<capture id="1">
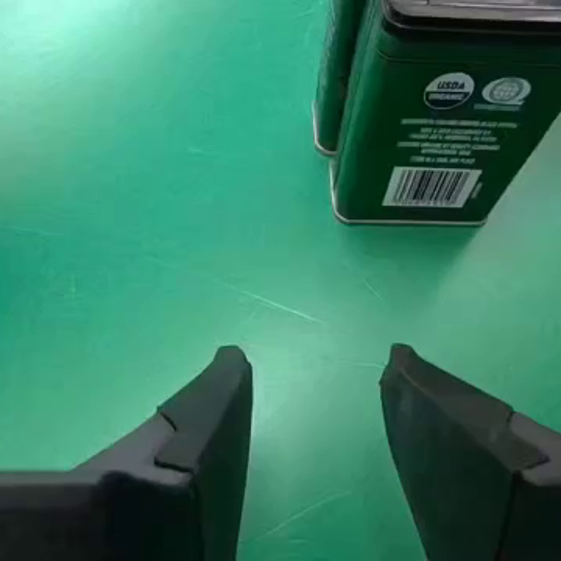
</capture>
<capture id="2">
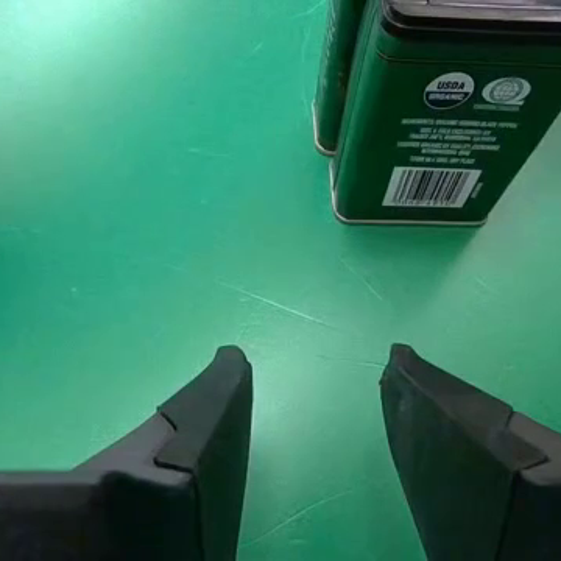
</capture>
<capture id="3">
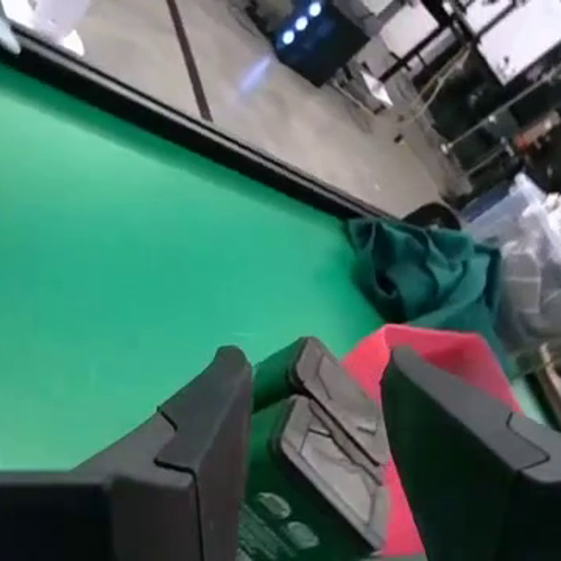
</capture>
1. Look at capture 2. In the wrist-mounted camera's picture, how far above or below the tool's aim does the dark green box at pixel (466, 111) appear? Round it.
Up 2 in
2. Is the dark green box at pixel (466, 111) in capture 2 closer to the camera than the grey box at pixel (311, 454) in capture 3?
Yes
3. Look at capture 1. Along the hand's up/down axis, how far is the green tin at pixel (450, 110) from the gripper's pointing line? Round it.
Up 2 in
